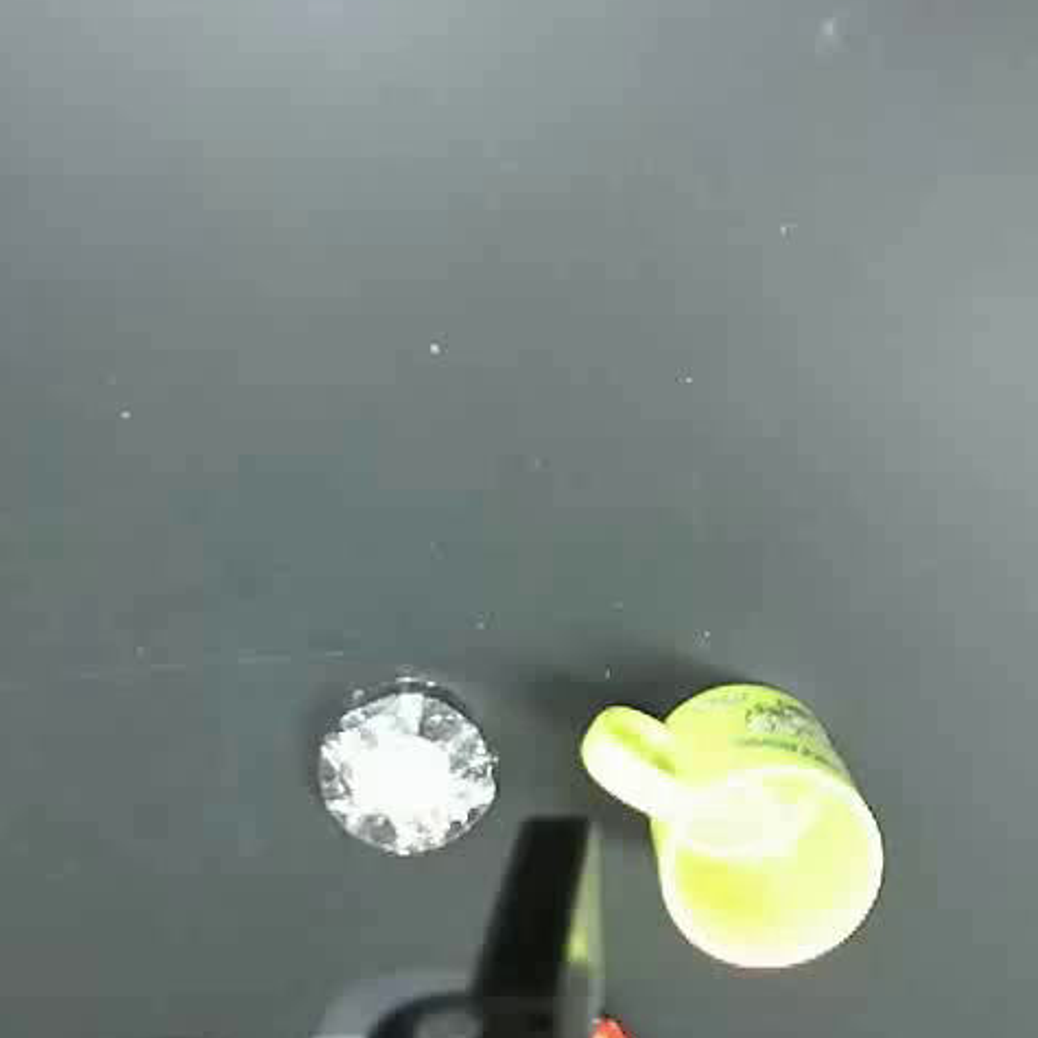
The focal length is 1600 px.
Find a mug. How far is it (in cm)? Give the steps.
Location: (772, 857)
Endpoints: (679, 702), (823, 955)
Size in the image = sqrt((823 - 679)^2 + (955 - 702)^2) = 291 px
Physical size: about 12.1 cm
Distance = focal length * physical size / size in the image = 1600 * 12.1 / 291 = 66.5 cm
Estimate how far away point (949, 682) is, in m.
0.709
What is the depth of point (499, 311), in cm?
62.2
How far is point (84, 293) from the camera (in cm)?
59.7
